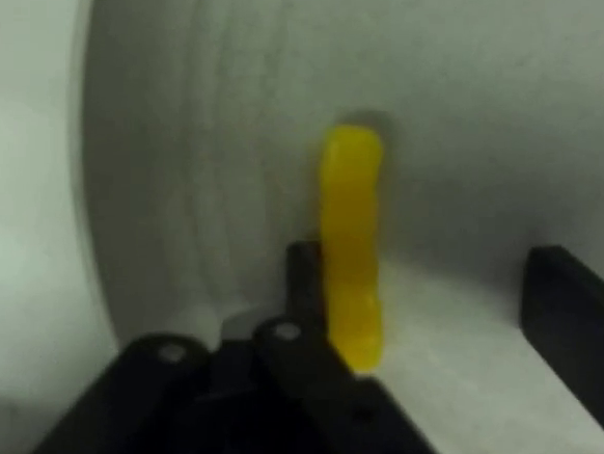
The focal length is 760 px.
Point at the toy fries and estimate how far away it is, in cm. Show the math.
Position in the image: (351, 234)
Endpoints: (321, 248), (377, 248)
Apparent size = 377 - 321 = 56 px
True size ≈ 1.2 cm
Depth = focal length · true size / apparent size = 760 · 1.2 / 56 = 16.3 cm
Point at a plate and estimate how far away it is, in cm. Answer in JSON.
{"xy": [602, 25], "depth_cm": 15.9}
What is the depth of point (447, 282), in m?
0.17
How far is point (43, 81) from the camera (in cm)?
16.7
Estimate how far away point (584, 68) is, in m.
0.16
